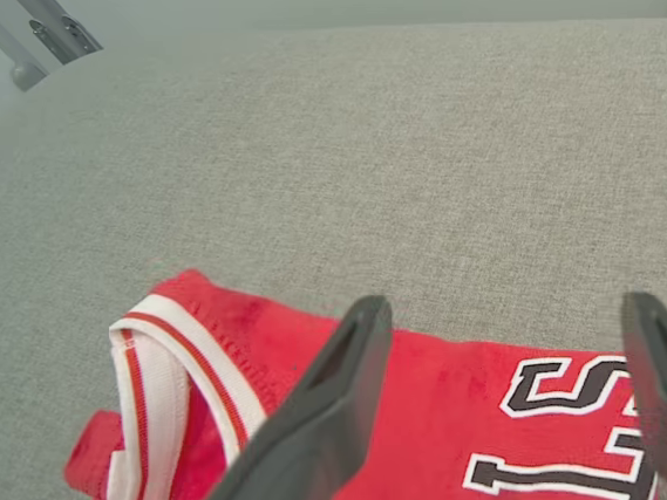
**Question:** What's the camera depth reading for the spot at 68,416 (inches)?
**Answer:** 12.6 inches

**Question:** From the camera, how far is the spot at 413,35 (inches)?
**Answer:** 16.3 inches

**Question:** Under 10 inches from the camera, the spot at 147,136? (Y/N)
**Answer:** N

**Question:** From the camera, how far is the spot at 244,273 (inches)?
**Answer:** 12.6 inches

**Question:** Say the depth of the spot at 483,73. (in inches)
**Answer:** 13.7 inches

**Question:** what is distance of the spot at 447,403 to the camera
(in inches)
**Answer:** 8.0 inches

